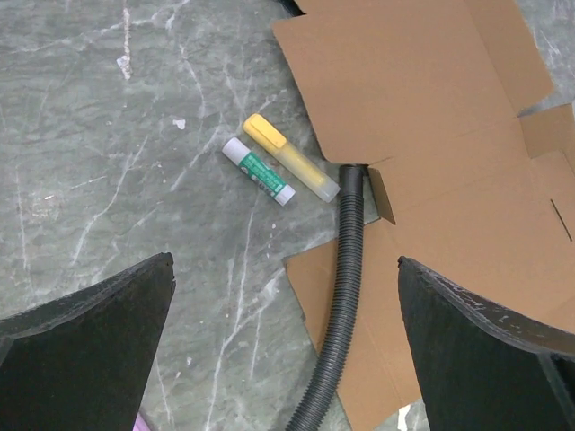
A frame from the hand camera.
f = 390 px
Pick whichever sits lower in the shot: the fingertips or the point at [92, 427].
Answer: The point at [92, 427].
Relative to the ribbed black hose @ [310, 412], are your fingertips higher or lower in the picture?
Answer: Higher.
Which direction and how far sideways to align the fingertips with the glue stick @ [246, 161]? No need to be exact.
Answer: Left: 2in.
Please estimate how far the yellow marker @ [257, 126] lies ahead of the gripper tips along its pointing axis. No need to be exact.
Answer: Approx. 9in.
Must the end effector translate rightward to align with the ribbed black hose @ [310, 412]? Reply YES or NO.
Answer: YES.
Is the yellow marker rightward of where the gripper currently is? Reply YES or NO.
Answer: NO.
